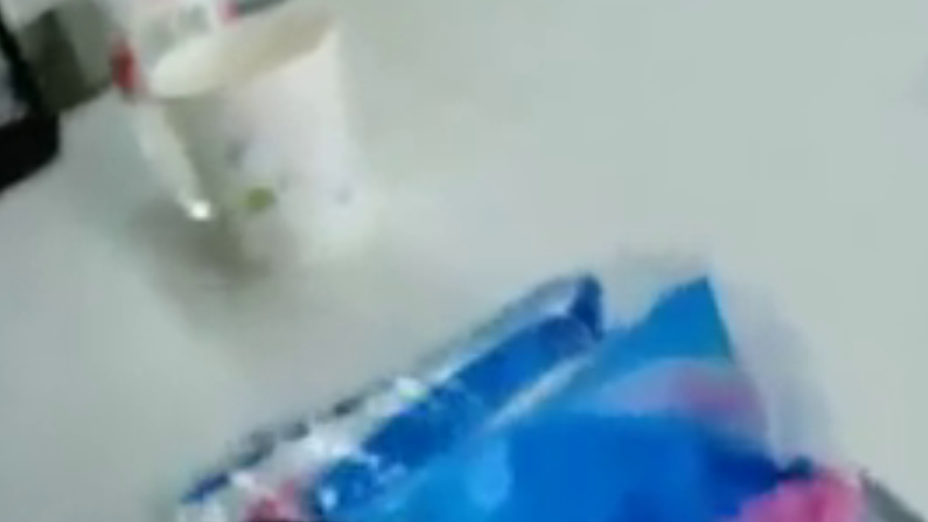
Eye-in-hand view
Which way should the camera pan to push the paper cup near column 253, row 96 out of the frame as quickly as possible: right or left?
right
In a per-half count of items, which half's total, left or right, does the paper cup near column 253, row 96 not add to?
right
